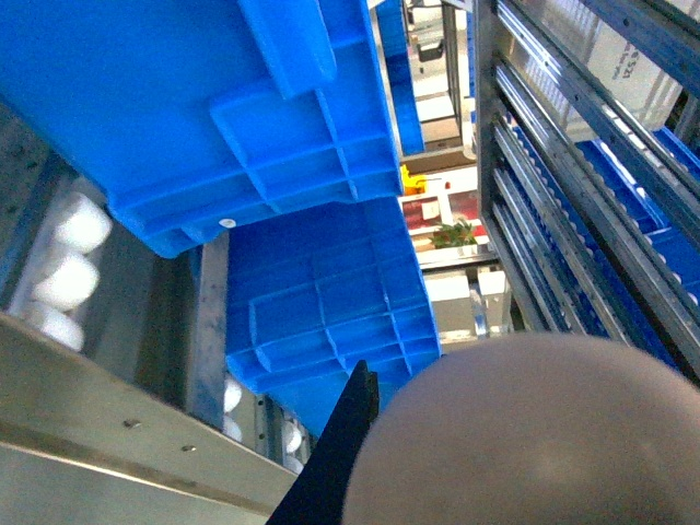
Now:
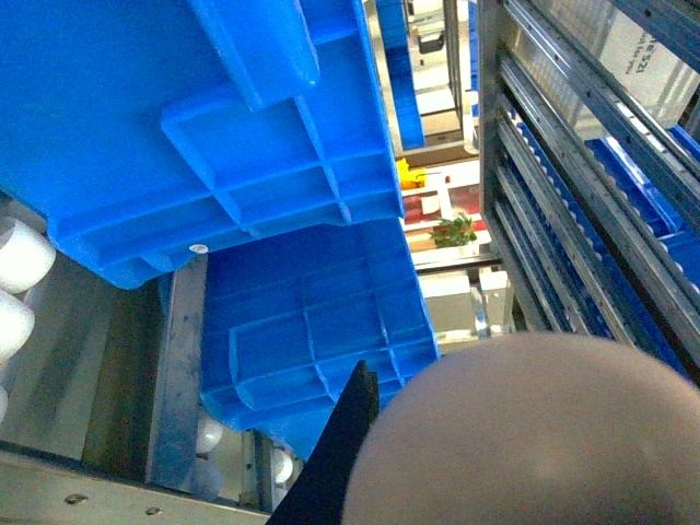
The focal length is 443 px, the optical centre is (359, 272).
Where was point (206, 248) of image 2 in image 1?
[233, 223]
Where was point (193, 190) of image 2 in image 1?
[229, 168]
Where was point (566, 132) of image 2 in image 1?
[557, 134]
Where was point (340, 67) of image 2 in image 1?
[352, 65]
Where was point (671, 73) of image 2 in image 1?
[655, 79]
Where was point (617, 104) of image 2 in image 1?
[602, 106]
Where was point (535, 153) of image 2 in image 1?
[529, 155]
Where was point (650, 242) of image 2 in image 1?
[636, 236]
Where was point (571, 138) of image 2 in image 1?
[562, 139]
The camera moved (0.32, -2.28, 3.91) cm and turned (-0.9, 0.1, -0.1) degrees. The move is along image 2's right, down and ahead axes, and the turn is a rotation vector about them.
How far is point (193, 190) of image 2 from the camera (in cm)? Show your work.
Match in image 1: (229, 168)
Lens distortion: small
With the camera's turn undone = (229, 168) rotated by (0.9, -0.1, 0.1) degrees = (228, 160)
Shift in x = 228 - 193 = 35 px
Pixels from centre = 228 - 359 = -131 px
Depth = (focal length · move right - pixels from centre · move ahead) / shift = (443 · 0.32 - (-131) · 3.91) / 35 = (141.76 - (-512.21)) / 35 = 653.97 / 35 = 18.7 cm
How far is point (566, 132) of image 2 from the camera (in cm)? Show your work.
Match in image 1: (557, 134)
Lens distortion: small
With the camera's turn undone = (557, 134) rotated by (0.9, -0.1, 0.1) degrees = (557, 127)
Shift in x = 557 - 566 = -9 px, too small to triangulate
Depth by eye ≈ 79.6 cm
